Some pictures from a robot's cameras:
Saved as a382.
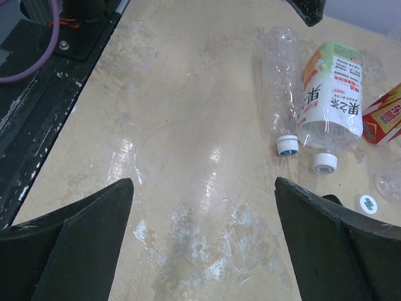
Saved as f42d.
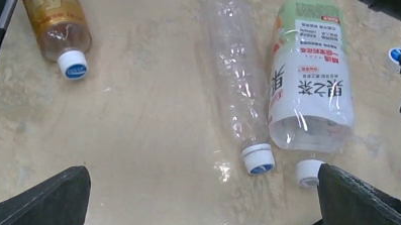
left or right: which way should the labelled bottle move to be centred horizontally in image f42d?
Right

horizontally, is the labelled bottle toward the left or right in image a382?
Right

